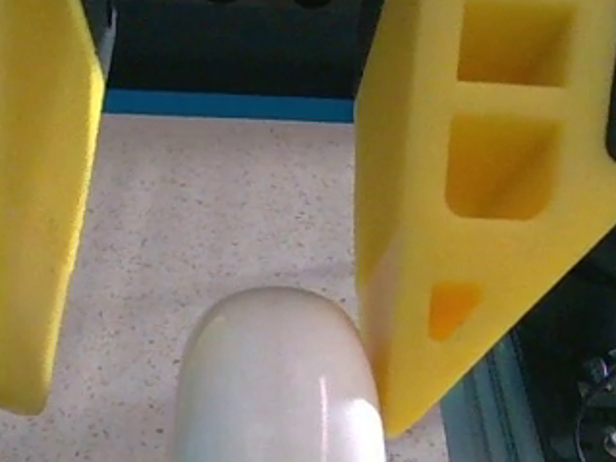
1. Determine whether the white charging case at (277, 432) is positioned at a distance of less than 10cm from the camera.
1: Yes
2: No
1
2. How much distance separates the camera from point (259, 116)?
1: 121.7cm
2: 68.7cm
2
3. What distance is point (172, 128) from the camera at?
1: 64.4cm
2: 32.0cm
3: 129.6cm
4: 260.8cm
1
